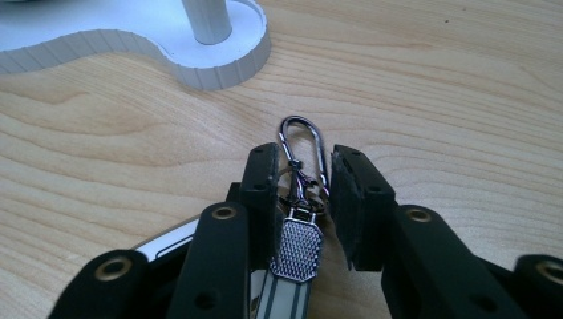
**Which of the two, the point at column 39, row 291 or the point at column 476, row 48, is further from the camera?
a) the point at column 39, row 291
b) the point at column 476, row 48**
b

**Which of the two, the point at column 122, row 134 or the point at column 149, row 227, is further from the camera?
a) the point at column 122, row 134
b) the point at column 149, row 227**
a

**How far does the camera sit from the point at column 105, row 230?
a) 40 millimeters
b) 23 millimeters
c) 69 millimeters
d) 120 millimeters**
d

**I'd like to know the distance between the point at column 90, row 170 and the point at column 149, row 227.
a) 68 millimeters
b) 106 millimeters
c) 43 millimeters**
c

